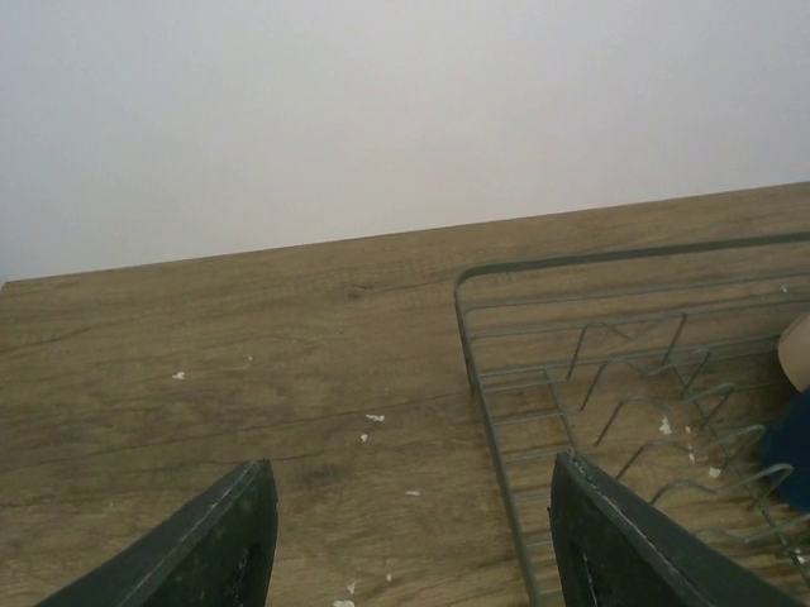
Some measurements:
<question>Is the dark blue mug @ [786, 439] to your left, gripper-wise?
A: No
B: Yes</question>
<answer>A: No</answer>
